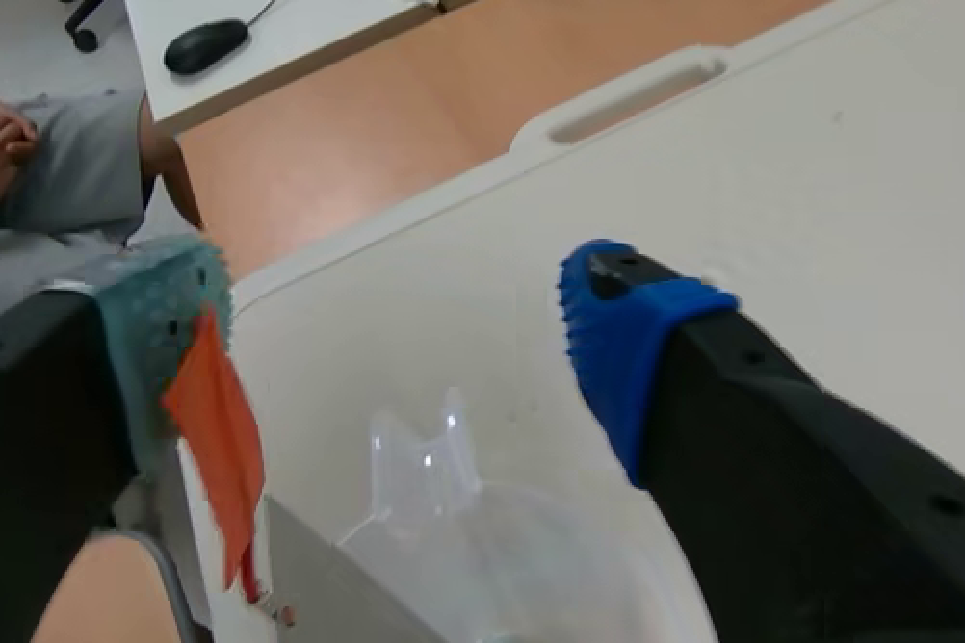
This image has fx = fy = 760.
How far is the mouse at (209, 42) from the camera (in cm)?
89.3
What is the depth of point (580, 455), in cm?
28.7
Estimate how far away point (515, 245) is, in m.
0.353
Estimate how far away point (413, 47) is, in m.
0.833
